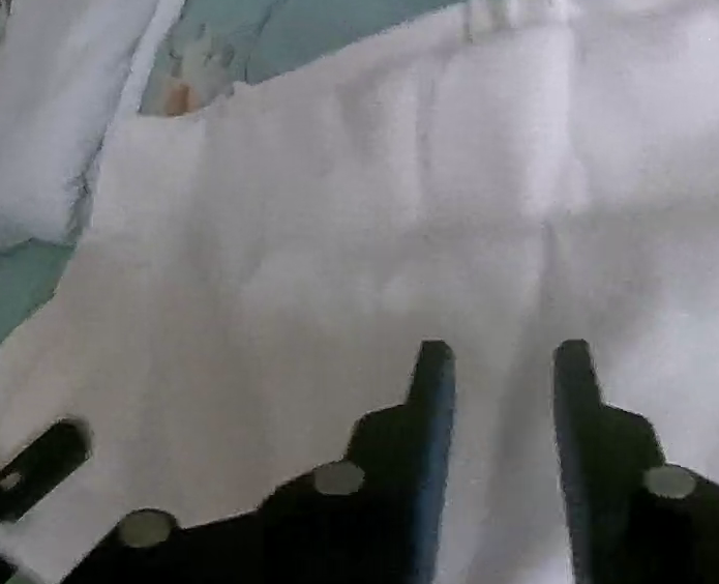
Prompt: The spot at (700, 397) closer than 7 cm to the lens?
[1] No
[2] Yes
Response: 1

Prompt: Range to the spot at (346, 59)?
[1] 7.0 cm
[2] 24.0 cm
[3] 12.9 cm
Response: 2

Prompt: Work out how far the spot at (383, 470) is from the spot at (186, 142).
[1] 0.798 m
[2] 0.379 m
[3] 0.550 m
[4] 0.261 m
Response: 4

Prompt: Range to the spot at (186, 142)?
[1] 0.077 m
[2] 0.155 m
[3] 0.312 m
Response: 3

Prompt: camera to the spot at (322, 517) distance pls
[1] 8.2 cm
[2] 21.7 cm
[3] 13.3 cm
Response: 1

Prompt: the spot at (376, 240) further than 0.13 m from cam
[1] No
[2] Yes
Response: 2

